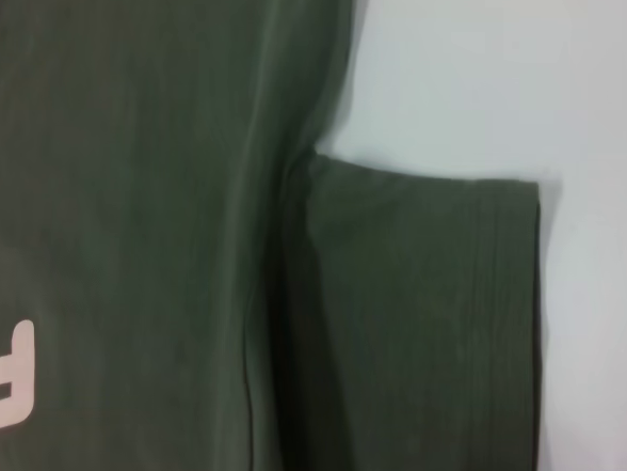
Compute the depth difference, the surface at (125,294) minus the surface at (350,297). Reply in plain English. Looks like 3.8 cm.
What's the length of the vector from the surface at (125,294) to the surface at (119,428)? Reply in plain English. Around 5.5 cm, point to point.
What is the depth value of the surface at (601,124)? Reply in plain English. Estimated at 22.4 cm.
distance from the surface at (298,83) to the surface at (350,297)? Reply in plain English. 9.8 cm
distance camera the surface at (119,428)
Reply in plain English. I'd say 26.3 cm.
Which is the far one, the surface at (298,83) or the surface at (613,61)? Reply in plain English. The surface at (298,83) is further away.
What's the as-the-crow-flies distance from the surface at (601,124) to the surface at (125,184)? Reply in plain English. roughly 20.5 cm
